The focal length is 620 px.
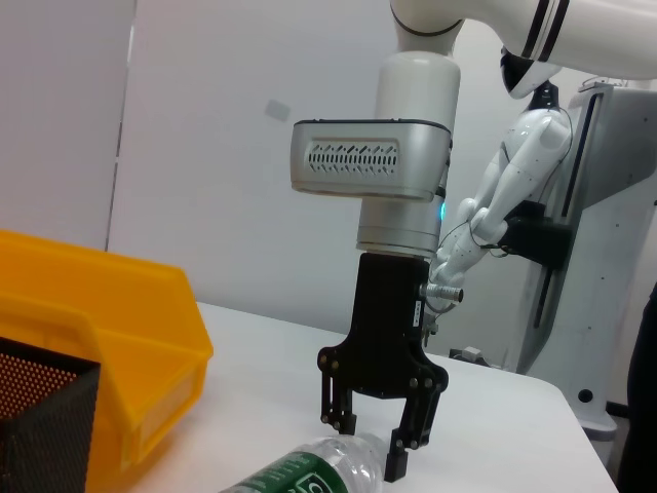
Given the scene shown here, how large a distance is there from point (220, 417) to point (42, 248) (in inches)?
7.73

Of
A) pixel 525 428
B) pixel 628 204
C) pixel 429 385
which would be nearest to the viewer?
pixel 429 385

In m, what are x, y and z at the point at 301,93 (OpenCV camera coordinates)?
(-0.026, -0.197, 0.796)

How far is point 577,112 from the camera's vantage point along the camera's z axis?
1995 millimetres

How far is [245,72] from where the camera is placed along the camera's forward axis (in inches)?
31.36

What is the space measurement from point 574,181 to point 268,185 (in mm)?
1415

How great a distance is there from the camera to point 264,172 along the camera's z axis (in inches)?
31.95

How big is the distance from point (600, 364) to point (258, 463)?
1.778 metres

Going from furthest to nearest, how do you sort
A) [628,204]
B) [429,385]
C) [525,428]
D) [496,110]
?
[496,110] > [628,204] > [525,428] > [429,385]

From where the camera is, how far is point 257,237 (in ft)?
2.702

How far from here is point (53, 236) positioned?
0.719m

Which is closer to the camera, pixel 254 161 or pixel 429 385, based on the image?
pixel 429 385

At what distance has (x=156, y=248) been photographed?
83.5 centimetres

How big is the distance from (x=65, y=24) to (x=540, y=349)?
172.9 centimetres

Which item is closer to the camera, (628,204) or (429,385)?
(429,385)

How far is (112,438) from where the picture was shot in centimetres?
36.2

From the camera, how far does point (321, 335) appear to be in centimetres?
77.2

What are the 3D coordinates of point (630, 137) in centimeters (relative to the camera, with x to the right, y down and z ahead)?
(91.1, -33.0, 186.3)

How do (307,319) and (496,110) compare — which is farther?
(496,110)

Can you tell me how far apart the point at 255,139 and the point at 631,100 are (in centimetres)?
146.2

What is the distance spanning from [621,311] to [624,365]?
0.766m

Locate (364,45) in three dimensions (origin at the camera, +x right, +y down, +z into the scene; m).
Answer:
(0.054, -0.253, 0.783)

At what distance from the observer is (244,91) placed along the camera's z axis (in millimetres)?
800
